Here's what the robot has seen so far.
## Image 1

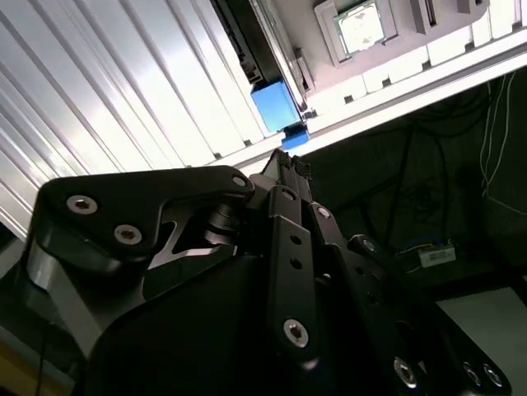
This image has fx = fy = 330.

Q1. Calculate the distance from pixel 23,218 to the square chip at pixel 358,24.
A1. ~48.9 cm

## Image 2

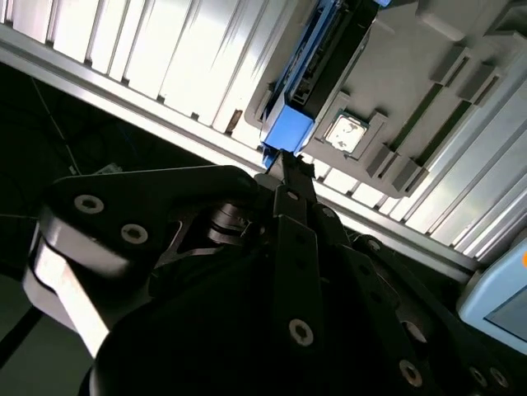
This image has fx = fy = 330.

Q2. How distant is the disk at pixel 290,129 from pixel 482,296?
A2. ~37.5 cm

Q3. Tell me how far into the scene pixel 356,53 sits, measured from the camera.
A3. ~18.4 cm

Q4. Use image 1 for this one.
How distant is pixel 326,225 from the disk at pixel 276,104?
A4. ~9.3 cm

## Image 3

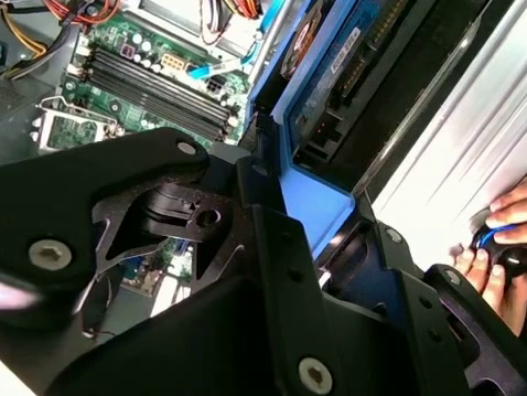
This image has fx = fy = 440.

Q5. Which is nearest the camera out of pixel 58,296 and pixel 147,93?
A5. pixel 58,296

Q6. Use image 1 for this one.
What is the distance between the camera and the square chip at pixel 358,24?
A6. ~28.4 cm

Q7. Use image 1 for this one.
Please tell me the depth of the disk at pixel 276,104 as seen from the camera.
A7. ~18.7 cm

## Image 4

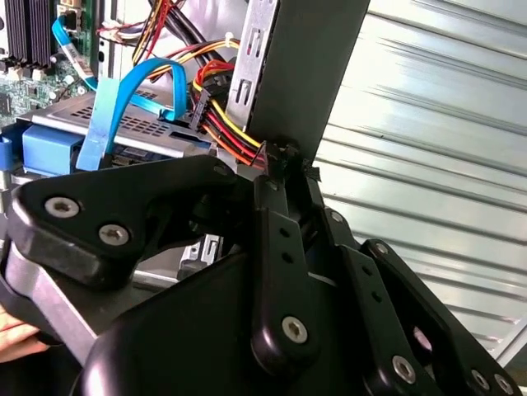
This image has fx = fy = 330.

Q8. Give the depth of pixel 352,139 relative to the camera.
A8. ~33.7 cm

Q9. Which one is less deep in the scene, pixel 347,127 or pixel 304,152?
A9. pixel 304,152

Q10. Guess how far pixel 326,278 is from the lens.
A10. ~9.6 cm

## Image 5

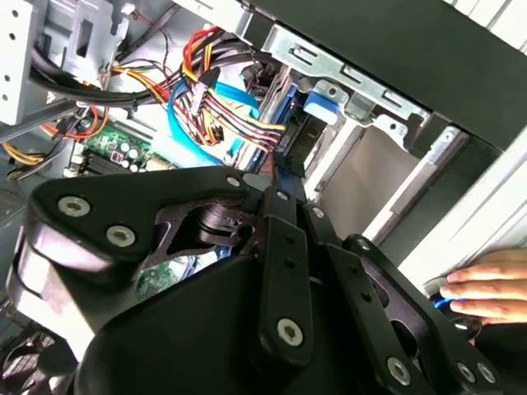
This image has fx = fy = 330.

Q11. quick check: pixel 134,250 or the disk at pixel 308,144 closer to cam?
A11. pixel 134,250

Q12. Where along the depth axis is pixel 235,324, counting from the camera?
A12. ~6.9 cm

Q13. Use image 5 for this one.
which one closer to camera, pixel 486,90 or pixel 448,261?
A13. pixel 486,90

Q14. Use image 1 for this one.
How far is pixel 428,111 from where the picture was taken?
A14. ~116.5 cm

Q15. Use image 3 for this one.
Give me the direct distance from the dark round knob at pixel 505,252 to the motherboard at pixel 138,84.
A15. ~40.1 cm

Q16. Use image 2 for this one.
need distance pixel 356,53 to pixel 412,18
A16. ~16.5 cm

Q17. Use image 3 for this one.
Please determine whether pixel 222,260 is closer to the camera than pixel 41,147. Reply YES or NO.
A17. YES

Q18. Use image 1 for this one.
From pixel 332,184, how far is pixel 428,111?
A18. ~43.9 cm

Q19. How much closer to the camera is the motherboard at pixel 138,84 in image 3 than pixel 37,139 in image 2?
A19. 83.2 cm

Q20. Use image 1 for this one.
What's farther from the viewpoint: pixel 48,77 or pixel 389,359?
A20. pixel 48,77

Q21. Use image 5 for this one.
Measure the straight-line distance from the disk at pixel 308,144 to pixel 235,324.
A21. ~12.1 cm

